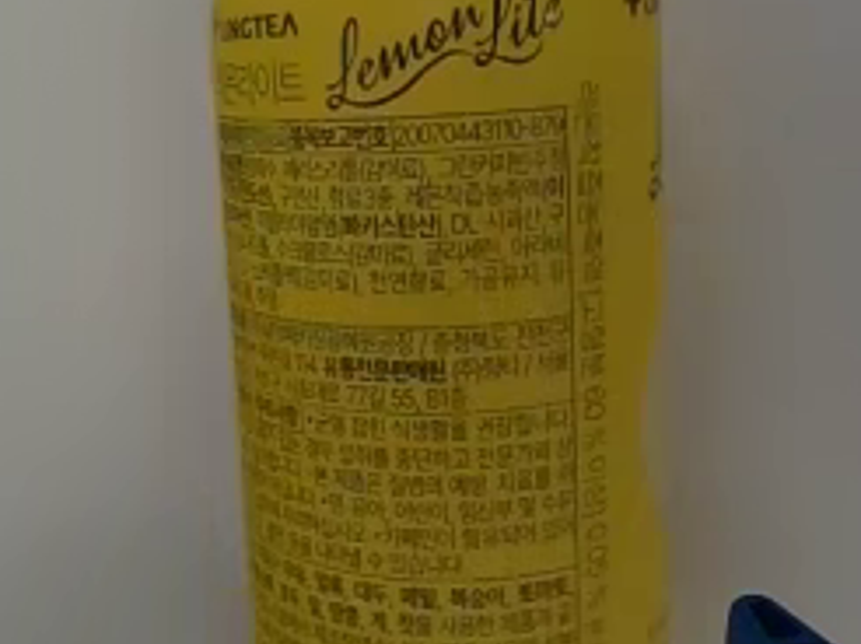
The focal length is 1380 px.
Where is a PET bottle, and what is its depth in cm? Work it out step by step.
Location: (439, 463)
Endpoints: (228, 317), (659, 306)
Apparent span = √((659 − 228)² + (317 − 306)²) = 431 px
True span ≈ 5.9 cm
Distance = focal length × true span / apparent span = 1380 × 5.9 / 431 = 18.9 cm
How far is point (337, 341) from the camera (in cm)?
17.7
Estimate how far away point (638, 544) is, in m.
0.189
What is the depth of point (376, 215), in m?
0.172
